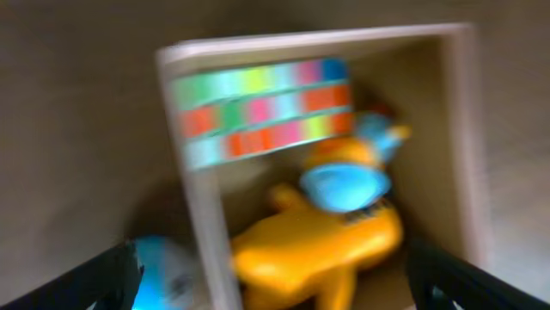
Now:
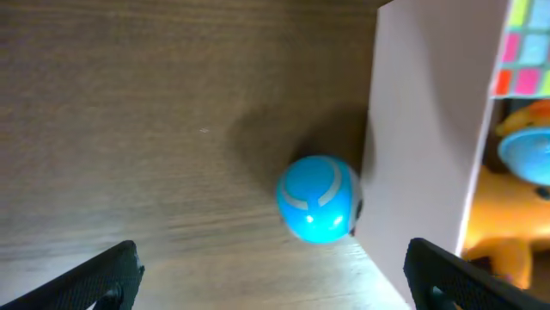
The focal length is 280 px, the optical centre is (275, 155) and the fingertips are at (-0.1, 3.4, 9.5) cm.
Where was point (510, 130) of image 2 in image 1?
[304, 169]
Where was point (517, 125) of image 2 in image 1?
[310, 165]
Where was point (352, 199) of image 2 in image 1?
[159, 279]
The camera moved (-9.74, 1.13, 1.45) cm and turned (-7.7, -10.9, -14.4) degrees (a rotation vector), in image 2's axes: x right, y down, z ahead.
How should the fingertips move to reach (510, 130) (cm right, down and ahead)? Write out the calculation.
Match in image 1: (304, 169)
Lens distortion: small
Corrected for the turn = (304, 169) rotated by (7.7, 10.9, 14.4) degrees = (359, 145)
Parallax in x = 359 - 510 = -151 px
Pixels from centre = 359 - 275 = 84 px
Depth = (focal length · move right - pixels from centre · move ahead) / parallax = (280 · (-9.74) - 84 · 1.45) / (-151) = (-2727.2 - 121.8) / (-151) = -2849 / (-151) = 18.9 cm
Right of the camera ≈ 16.1 cm
Down from the camera ≈ -1.7 cm
Offset = (right, down, depth) - fingertips = (16.1, -1.7, 18.9) - (-0.1, 3.4, 9.5) = (16.2, -5.1, 9.4) cm
Would the fingertips close on that exact spot? no
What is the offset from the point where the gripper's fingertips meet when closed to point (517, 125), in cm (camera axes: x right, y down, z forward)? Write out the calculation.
Match in image 1: (310, 165)
Lens distortion: small
Corrected for the turn = (310, 165) rotated by (7.7, 10.9, 14.4) degrees = (367, 143)
Parallax in x = 367 - 517 = -150 px
Pixels from centre = 367 - 275 = 92 px
Depth = (focal length · move right - pixels from centre · move ahead) / parallax = (280 · (-9.74) - 92 · 1.45) / (-150) = (-2727.2 - 133.4) / (-150) = -2860.6 / (-150) = 19.1 cm
Right of the camera ≈ 16.8 cm
Down from the camera ≈ -2.1 cm
Offset = (right, down, depth) - fingertips = (16.8, -2.1, 19.1) - (-0.1, 3.4, 9.5) = (16.9, -5.5, 9.6) cm
Would the fingertips close on that exact spot? no
